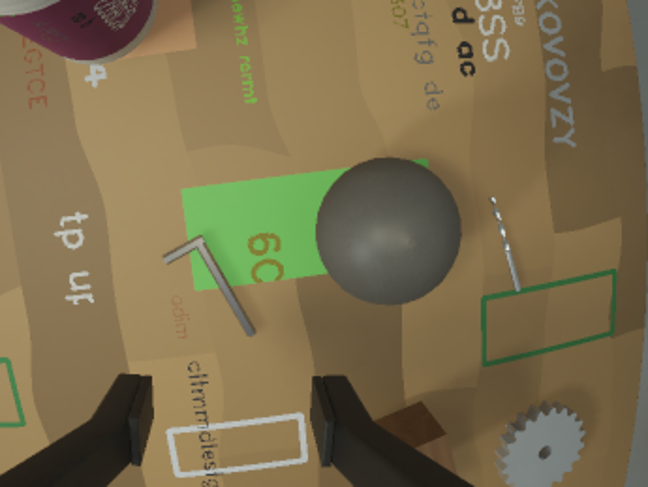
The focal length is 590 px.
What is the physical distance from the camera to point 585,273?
290mm

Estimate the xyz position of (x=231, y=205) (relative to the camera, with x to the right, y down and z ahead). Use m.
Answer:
(-0.040, -0.016, 0.251)

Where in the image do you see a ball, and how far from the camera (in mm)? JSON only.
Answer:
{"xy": [387, 232], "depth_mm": 206}

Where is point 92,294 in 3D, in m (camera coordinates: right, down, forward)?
(-0.102, 0.024, 0.247)

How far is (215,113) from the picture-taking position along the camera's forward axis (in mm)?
244

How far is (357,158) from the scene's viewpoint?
0.26 m

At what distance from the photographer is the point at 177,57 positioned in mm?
237

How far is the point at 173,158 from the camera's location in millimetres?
244

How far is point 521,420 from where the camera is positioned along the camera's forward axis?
292 mm

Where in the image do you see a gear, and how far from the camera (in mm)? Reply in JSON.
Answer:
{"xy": [540, 446], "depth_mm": 291}

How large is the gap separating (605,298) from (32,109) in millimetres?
301

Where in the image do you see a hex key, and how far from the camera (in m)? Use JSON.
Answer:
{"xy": [216, 277], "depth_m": 0.251}

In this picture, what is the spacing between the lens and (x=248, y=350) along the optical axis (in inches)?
10.39

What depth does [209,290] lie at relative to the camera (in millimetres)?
256
